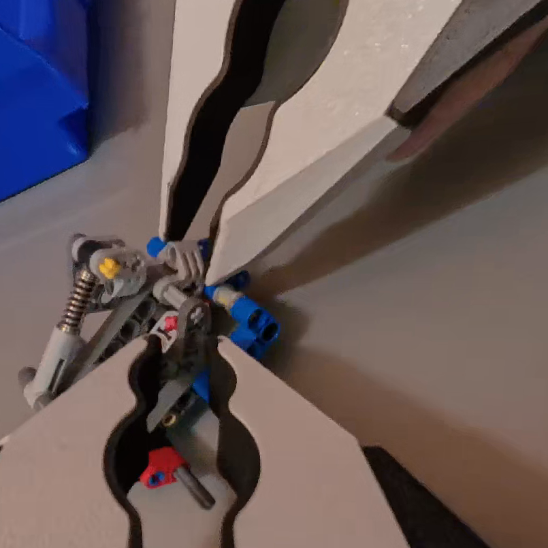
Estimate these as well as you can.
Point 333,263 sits 19 centimeters from the camera.
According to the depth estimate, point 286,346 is 18 centimeters from the camera.
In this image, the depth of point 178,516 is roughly 16 centimeters.
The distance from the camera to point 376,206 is 19 centimeters.
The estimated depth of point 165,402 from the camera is 16 centimeters.
